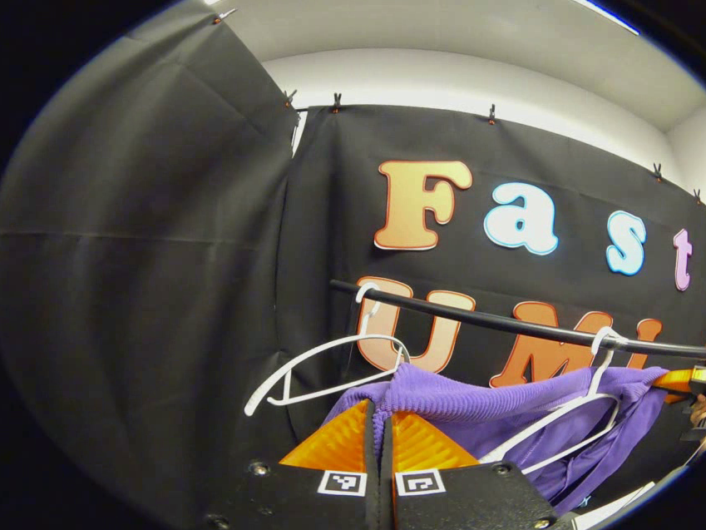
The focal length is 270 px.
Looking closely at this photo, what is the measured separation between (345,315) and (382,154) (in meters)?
0.595

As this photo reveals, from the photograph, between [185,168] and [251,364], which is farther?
[251,364]

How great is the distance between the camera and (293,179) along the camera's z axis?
2.899ft

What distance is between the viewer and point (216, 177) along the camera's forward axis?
553 mm

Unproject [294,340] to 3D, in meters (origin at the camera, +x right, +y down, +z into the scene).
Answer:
(-0.199, 0.284, 0.843)

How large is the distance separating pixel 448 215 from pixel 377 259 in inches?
9.51

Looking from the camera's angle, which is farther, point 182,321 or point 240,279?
point 240,279

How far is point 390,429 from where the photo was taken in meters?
0.098

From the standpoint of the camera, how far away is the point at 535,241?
0.614m

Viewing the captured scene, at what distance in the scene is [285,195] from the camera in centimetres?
88.9

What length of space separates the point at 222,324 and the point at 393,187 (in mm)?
638

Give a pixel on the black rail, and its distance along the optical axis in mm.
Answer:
(515, 324), 258 mm

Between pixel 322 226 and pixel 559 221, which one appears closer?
pixel 559 221

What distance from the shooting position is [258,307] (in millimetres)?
782

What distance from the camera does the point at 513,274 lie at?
2.034 ft

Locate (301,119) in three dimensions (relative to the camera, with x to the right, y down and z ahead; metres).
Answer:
(-0.229, -0.679, 0.933)

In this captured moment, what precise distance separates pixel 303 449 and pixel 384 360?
2.171 ft

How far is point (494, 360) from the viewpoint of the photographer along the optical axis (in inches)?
24.43

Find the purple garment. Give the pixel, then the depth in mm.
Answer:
(506,413), 120 mm
